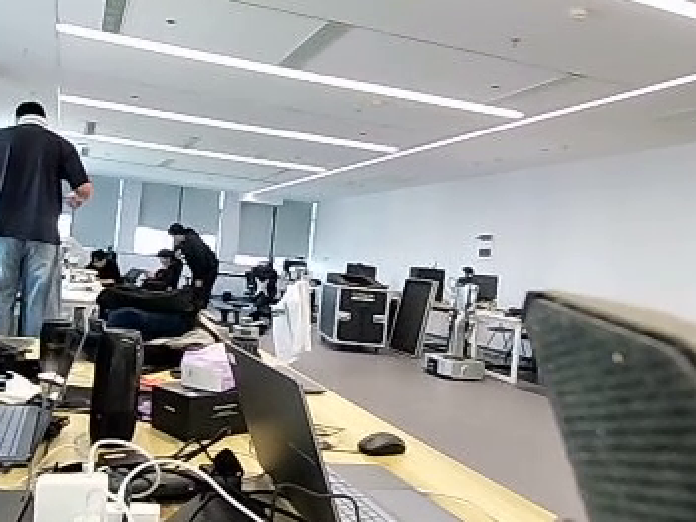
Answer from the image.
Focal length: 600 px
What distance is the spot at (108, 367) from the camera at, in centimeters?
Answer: It's 107.2 cm away.
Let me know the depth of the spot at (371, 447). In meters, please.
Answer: The depth is 1.241 m.
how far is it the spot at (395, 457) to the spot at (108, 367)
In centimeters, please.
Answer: Roughly 60.0 cm in a straight line.
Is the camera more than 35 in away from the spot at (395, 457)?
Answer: Yes
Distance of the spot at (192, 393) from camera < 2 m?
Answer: Yes
